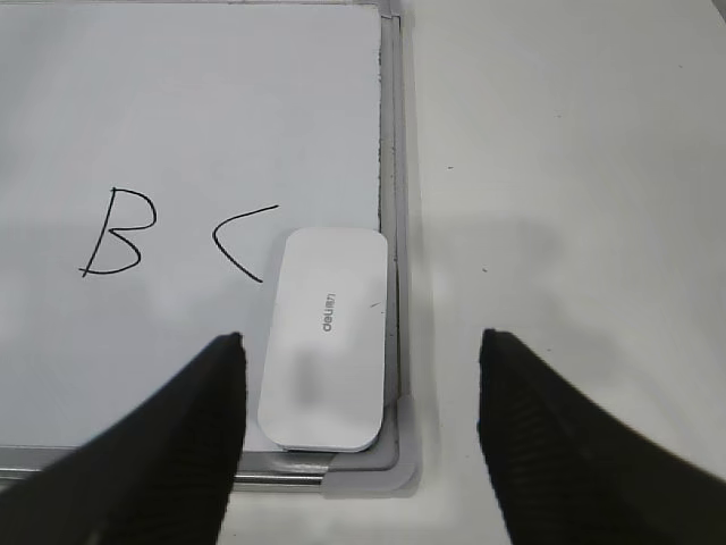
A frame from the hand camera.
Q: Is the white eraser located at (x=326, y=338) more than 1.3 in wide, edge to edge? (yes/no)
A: yes
